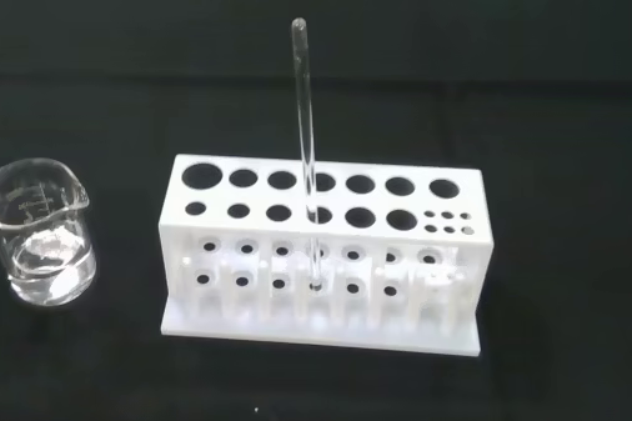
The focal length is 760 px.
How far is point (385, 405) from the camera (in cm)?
51.9
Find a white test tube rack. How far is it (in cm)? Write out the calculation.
Position in the image: (406, 240)
Edge pixels: (161, 245), (489, 263)
Apparent span = √((489 − 161)² + (263 − 245)²) = 328 px
Real span ≈ 22.7 cm
Depth = focal length × real span / apparent span = 760 × 22.7 / 328 = 52.6 cm
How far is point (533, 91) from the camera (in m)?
0.765
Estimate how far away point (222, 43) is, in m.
0.838
